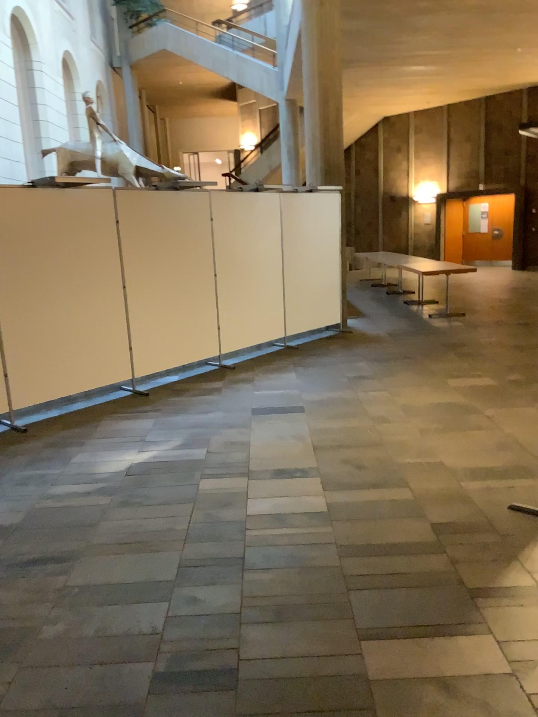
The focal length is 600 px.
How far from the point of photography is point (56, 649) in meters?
2.26

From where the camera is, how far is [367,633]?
7.43 ft

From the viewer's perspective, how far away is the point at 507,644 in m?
2.18

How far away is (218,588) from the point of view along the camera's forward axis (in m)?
2.60

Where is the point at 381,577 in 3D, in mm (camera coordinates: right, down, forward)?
(498, 995, 2619)

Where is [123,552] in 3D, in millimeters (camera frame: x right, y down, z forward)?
(-710, 989, 2930)

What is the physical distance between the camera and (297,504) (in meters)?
3.35

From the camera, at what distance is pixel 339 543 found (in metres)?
2.91

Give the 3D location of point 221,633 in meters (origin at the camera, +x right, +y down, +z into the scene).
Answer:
(-0.18, 1.09, 2.31)

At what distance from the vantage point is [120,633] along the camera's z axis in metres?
2.33

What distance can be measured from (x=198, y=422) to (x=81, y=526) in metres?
1.75

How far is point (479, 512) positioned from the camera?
3.15 meters

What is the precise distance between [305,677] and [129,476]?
2.06 metres

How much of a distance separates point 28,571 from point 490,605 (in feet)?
6.78

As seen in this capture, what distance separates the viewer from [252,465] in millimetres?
3949
